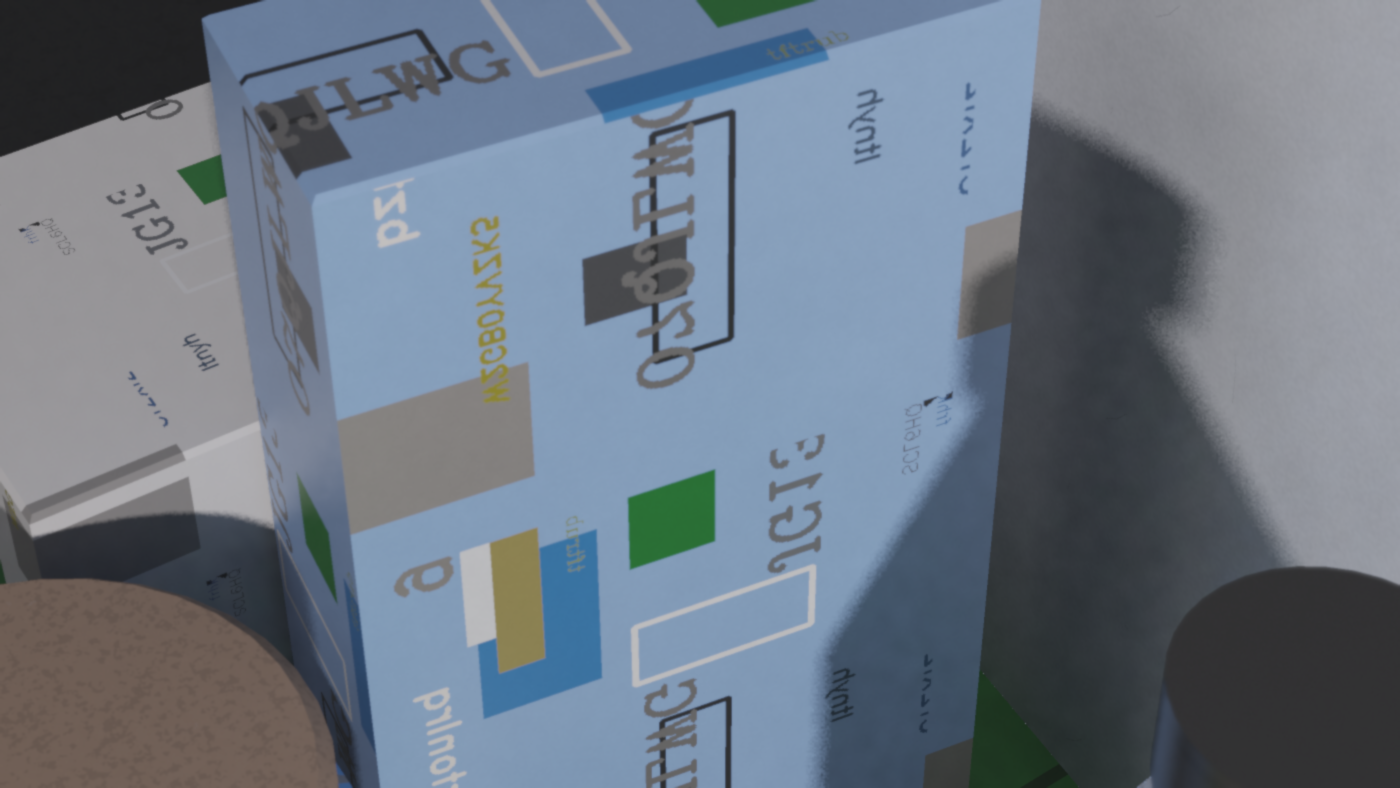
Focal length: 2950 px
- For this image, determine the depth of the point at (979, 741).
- 0.49 m
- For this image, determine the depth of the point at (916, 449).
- 0.38 m
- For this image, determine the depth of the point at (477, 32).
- 0.33 m
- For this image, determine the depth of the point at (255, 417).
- 0.38 m
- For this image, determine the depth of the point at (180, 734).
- 0.34 m
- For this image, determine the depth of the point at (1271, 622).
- 0.27 m
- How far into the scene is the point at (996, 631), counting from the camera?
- 0.49 m
